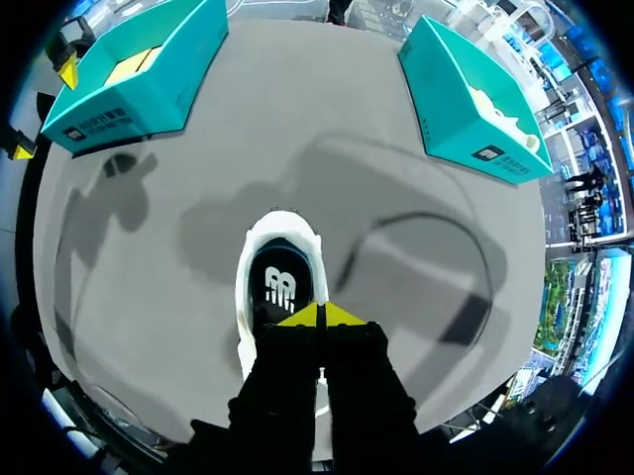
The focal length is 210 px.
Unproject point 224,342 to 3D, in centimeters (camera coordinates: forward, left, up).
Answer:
(23.2, 13.2, -15.6)

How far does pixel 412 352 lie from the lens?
279 millimetres

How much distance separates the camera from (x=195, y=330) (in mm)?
226

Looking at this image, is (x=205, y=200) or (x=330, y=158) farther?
(x=330, y=158)

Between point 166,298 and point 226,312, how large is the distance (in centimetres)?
9.4

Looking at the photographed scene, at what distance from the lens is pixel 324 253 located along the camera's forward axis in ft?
0.895

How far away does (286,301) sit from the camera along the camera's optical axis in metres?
0.194

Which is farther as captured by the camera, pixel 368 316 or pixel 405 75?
pixel 405 75

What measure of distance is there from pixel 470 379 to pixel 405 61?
0.744 meters

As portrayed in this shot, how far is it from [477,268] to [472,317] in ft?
0.324

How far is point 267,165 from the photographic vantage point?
0.272 meters

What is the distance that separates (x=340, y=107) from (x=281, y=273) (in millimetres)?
276

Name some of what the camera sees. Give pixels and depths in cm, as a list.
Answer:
- pale shoe (281, 287): 19.0 cm

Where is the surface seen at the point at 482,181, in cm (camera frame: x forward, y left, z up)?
(35.1, -35.2, 10.2)

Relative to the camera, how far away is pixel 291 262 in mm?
179

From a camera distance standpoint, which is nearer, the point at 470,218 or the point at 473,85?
the point at 470,218

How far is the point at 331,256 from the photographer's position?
0.274 meters

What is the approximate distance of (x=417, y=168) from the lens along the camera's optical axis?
12.48 inches
